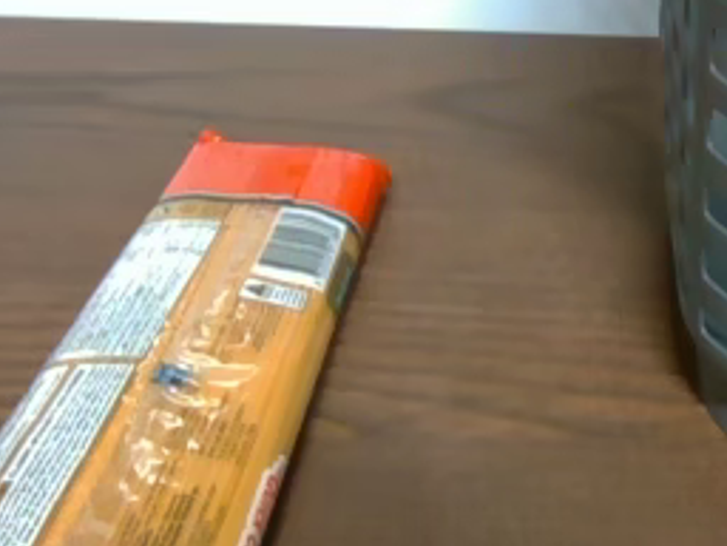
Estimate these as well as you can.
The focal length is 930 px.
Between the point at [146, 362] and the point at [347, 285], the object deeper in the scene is the point at [347, 285].
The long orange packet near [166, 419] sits 29.8cm from the camera.
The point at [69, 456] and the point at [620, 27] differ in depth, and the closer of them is the point at [69, 456].
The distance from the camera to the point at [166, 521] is 26.7cm.
